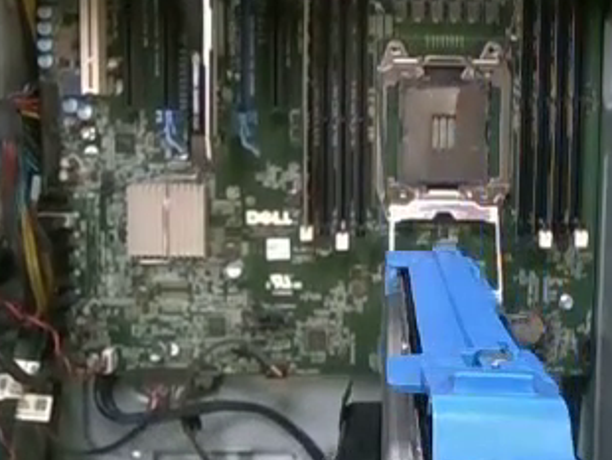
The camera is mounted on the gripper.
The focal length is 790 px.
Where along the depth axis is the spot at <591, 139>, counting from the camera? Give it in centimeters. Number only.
44.8
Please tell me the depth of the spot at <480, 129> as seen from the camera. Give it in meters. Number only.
0.453
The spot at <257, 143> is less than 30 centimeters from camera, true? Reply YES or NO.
NO.
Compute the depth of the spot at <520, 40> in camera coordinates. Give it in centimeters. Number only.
44.6
